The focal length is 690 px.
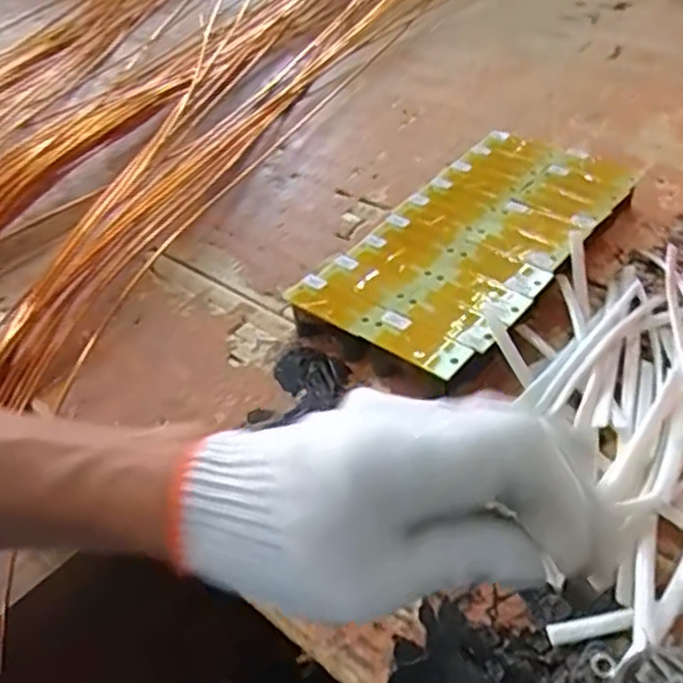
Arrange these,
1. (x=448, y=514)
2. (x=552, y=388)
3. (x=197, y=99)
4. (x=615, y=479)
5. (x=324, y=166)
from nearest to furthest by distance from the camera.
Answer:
(x=448, y=514)
(x=615, y=479)
(x=552, y=388)
(x=324, y=166)
(x=197, y=99)

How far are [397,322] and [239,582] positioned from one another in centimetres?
25.4

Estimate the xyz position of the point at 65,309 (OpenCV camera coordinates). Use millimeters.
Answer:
(-223, -26, 555)

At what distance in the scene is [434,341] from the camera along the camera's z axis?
453 millimetres

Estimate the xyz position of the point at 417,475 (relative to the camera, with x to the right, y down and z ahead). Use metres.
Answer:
(0.025, 0.044, 0.224)

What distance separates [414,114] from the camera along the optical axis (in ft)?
2.517

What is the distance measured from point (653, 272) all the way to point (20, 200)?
22.56 inches

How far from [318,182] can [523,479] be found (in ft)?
1.702

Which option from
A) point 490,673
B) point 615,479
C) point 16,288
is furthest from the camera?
point 16,288

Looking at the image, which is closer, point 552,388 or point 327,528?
point 327,528

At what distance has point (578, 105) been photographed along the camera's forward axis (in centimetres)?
74.9

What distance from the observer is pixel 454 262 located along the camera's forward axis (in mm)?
513

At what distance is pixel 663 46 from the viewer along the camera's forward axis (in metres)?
0.853

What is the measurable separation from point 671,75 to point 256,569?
0.778 meters

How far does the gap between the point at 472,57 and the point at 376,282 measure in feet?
1.616

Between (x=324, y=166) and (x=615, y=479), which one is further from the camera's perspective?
(x=324, y=166)

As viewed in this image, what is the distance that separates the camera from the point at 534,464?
0.211 meters

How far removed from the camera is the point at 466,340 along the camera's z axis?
1.477ft

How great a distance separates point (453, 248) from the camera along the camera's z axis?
1.726ft

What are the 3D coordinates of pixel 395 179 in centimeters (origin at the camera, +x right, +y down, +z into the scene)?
(5.2, -15.8, 67.4)

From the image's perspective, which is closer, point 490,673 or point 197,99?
point 490,673

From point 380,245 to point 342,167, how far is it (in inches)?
7.53

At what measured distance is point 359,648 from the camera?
1.139 ft
